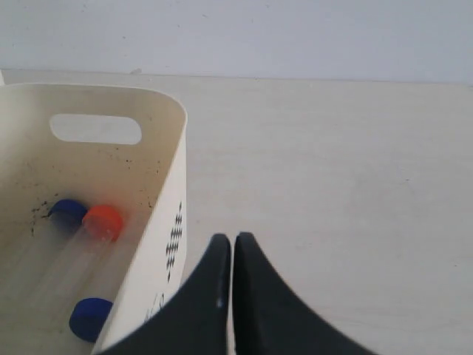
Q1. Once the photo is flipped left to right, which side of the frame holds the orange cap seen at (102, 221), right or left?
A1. right

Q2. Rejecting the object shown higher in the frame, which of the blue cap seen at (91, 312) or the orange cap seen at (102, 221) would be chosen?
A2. the blue cap

